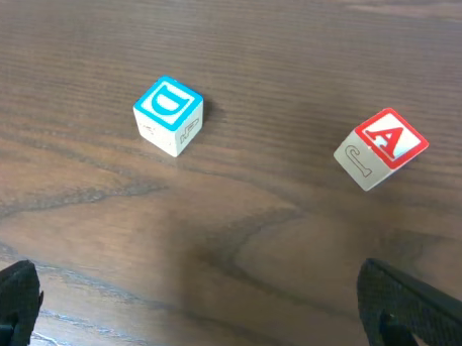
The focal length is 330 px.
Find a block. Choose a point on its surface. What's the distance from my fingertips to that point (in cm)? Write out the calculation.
Where the fingertips would meet: pixel (192, 286), depth ≈ 9.5 cm
Block: pixel (383, 143), depth ≈ 17.2 cm
Forward = object depth - fingertip depth = 17.2 - 9.5 = 7.7 cm
Right of the fingertips ≈ 10.1 cm
Down from the fingertips ≈ -4.7 cm
Distance = √(forward² + right² + down²) = √(7.7² + 10.1² + (-4.7)²) = 13.5 cm
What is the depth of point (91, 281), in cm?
16.9
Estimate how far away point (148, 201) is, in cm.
18.8
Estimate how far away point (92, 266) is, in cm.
17.2
